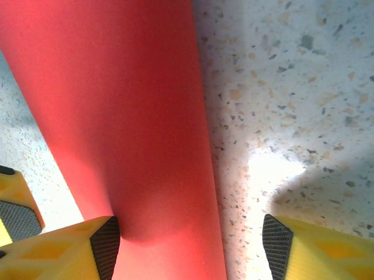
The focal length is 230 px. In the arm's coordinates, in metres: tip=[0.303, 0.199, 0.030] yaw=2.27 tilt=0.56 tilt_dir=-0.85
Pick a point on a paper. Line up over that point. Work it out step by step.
Paper: at (123, 116)
Where the gripper would land: (191, 227)
Offset right in the picture ≈ -0.014 m
Offset up in the picture ≈ 0.050 m
Picture right, in the arm's axes = (cos(yaw), sin(yaw)) = (cos(2.27), sin(2.27)) = (-0.644, 0.765)
Picture up, in the arm's axes = (-sin(yaw), cos(yaw)) = (-0.765, -0.644)
Move = offset right × picture right + offset up × picture up = -0.014 × (-0.644, 0.765) + 0.050 × (-0.765, -0.644) = (-0.029, -0.043) m
Goal = tip + move = (0.303, 0.199) + (-0.029, -0.043) = (0.274, 0.156) m
Distance to move = √((-0.029)² + (-0.043)²) = 0.052 m
Lined up to begin with (within 0.02 m)? 0.052 ≥ 0.02, so no
